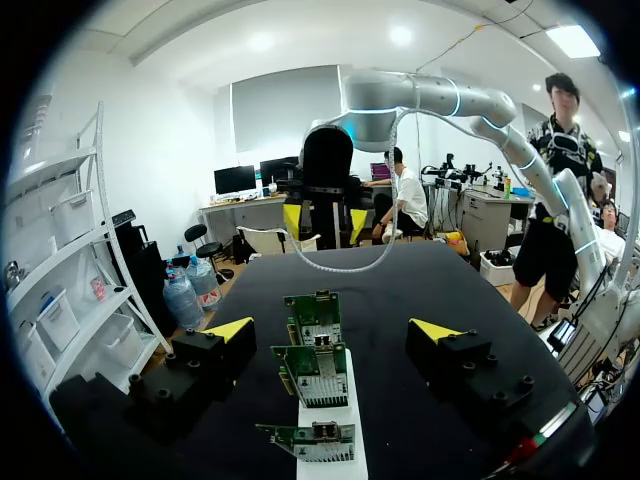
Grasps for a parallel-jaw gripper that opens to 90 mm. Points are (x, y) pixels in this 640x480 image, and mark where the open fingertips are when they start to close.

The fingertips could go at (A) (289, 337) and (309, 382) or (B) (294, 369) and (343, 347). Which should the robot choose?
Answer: A

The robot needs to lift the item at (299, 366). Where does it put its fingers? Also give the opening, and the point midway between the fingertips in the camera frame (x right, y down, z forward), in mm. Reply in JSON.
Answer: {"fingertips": [[263, 356], [359, 357]], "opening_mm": 89, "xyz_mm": [-18, 102, 169]}

